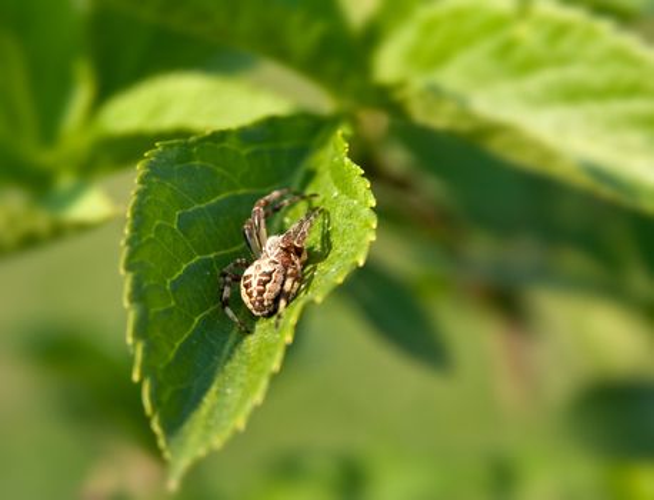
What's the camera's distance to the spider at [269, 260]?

20.3cm

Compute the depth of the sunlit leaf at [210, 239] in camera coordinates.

17.9cm

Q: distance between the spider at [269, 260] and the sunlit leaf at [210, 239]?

2.5cm

